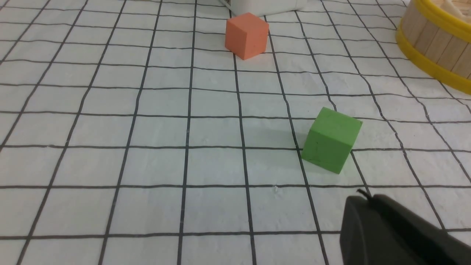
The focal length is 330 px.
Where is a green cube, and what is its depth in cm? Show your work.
Pixel: (330, 140)
Opposite edges: (319, 166), (341, 113)
Apparent size = √((341 - 319)² + (166 - 113)²) = 57 px
True size ≈ 4.8 cm
Distance = focal length · true size / apparent size = 330 · 4.8 / 57 = 27.8 cm
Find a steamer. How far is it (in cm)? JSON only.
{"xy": [434, 48], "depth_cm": 39.4}
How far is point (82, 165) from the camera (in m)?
0.262
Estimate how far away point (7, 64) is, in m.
0.344
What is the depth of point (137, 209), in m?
0.239
